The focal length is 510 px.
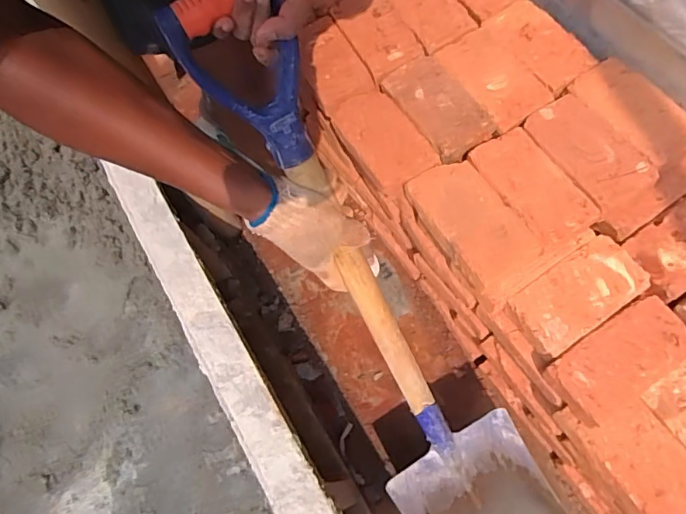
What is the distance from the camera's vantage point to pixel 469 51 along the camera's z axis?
0.88m

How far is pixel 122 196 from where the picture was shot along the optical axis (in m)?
0.83

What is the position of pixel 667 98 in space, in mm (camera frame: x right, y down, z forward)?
(492, -240, 771)

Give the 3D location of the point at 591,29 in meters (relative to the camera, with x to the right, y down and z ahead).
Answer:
(0.409, -0.375, 0.834)

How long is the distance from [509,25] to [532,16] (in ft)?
0.14

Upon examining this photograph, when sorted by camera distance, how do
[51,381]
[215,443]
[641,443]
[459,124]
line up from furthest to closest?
[51,381] → [215,443] → [459,124] → [641,443]

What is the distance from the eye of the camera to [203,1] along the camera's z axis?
1.410ft

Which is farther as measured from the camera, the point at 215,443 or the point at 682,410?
the point at 215,443

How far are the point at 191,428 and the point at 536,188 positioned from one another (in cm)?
79.1

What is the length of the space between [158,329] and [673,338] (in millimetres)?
949

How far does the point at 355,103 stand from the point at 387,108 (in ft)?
0.19

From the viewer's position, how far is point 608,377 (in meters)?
0.70

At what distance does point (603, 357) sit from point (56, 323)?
3.651 ft

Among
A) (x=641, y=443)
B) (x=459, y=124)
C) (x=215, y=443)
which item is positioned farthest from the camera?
(x=215, y=443)

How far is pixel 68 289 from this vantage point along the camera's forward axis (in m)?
1.20

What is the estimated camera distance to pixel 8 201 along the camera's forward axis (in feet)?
4.14

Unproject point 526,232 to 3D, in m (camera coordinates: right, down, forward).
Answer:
(0.264, -0.036, 0.736)

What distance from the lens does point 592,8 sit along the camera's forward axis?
0.81 m

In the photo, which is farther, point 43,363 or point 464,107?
point 43,363

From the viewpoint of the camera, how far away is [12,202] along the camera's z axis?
1.26 metres

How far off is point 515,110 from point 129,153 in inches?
23.93

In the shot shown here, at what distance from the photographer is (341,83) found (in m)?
0.89

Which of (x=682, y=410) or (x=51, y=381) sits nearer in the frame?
(x=682, y=410)
